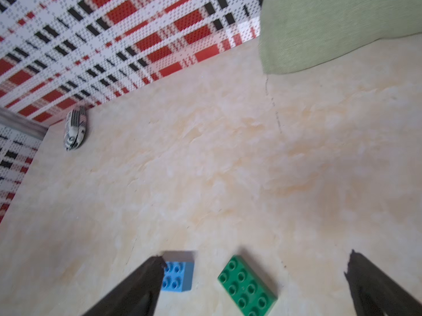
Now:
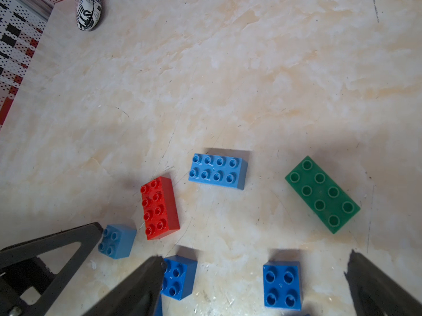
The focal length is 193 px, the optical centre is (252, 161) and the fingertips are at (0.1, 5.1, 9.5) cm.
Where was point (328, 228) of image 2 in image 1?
out of view
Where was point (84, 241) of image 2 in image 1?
out of view
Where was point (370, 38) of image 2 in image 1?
[277, 146]
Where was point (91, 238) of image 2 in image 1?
out of view
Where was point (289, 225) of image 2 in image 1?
out of view
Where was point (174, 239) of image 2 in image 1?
out of view
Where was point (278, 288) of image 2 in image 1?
out of view
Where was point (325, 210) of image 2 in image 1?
[245, 308]
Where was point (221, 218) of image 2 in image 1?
out of view
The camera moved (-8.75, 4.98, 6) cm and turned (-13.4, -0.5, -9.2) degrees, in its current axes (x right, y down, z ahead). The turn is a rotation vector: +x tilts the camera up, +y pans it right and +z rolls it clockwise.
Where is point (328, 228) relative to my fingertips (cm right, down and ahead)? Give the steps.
Same point in image 1: out of view, so can't triangulate
Estimated depth ≈ 16.7 cm
Right of the camera ≈ 6.6 cm
Down from the camera ≈ 5.5 cm
Offset = (right, down, depth) − fingertips = (6.6, 5.5, 16.7) − (0.1, 5.1, 9.5) = (6.5, 0.4, 7.2) cm
Would closing now pinch that exact spot? no
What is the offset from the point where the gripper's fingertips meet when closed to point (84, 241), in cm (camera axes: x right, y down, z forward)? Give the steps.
Same point in image 1: out of view, so can't triangulate
Estimated depth ≈ 17.8 cm
Right of the camera ≈ -15.5 cm
Down from the camera ≈ 6.9 cm
Offset = (right, down, depth) − fingertips = (-15.5, 6.9, 17.8) − (0.1, 5.1, 9.5) = (-15.6, 1.8, 8.3) cm
Would closing now pinch that exact spot? no
